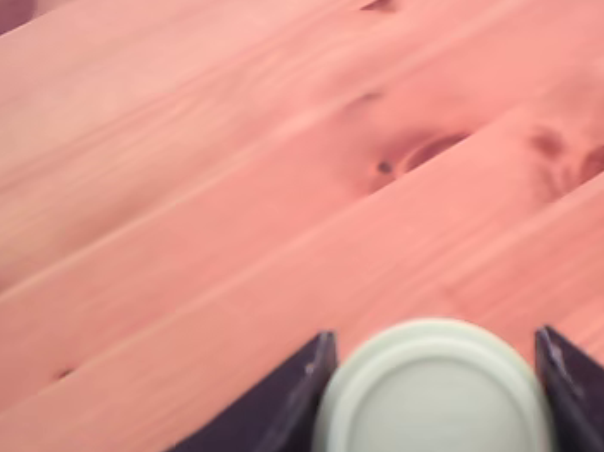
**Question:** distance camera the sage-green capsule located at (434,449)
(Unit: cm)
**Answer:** The sage-green capsule located at (434,449) sits about 10.7 cm away.

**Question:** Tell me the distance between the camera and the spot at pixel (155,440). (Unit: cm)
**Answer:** It's roughly 28.8 cm from the lens.

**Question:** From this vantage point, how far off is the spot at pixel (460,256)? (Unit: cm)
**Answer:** Somewhere near 29.9 cm.

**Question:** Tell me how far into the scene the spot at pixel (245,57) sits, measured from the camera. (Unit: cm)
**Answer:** The spot at pixel (245,57) sits about 37.2 cm away.

